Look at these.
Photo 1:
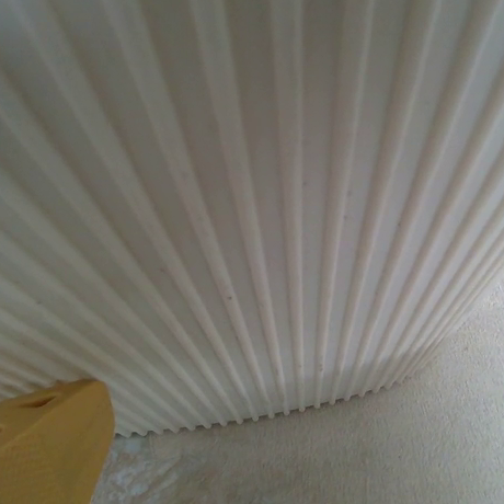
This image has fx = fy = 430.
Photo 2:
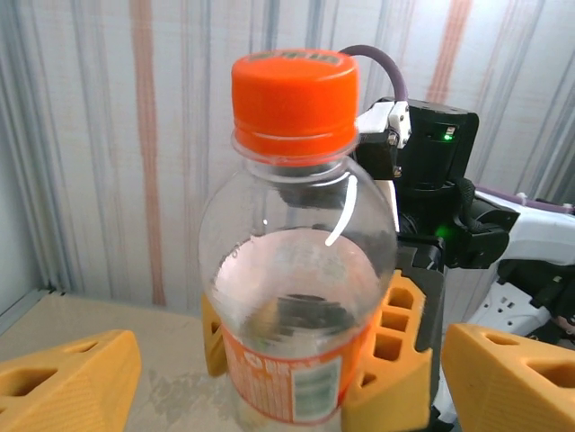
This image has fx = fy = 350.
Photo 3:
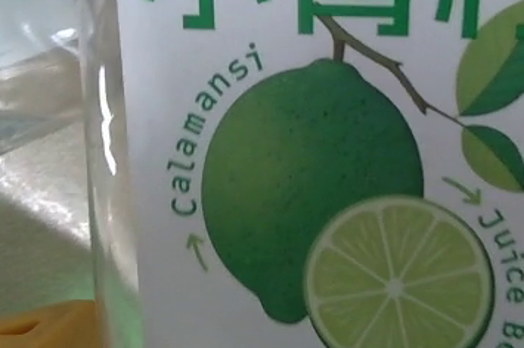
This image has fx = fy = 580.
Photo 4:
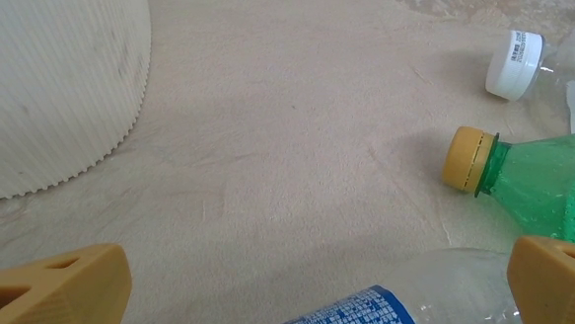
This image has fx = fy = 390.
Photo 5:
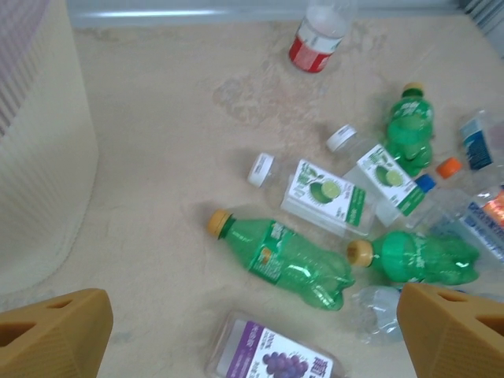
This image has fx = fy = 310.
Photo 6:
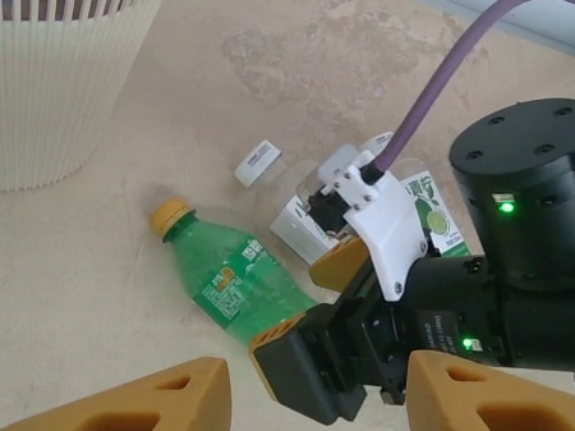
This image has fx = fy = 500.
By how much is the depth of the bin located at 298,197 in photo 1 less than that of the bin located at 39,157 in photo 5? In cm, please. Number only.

13.7

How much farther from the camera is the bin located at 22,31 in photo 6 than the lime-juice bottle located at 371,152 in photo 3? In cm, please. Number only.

12.8

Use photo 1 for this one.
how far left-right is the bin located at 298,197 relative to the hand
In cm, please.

left by 0.3

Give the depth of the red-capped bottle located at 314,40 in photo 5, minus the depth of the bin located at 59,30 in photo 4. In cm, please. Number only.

27.1

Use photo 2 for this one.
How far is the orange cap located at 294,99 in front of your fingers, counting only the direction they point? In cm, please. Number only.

0.8

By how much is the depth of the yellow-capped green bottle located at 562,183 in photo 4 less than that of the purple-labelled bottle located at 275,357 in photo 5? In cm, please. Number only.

12.8

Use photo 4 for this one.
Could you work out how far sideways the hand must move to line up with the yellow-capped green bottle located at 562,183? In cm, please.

right by 10.0

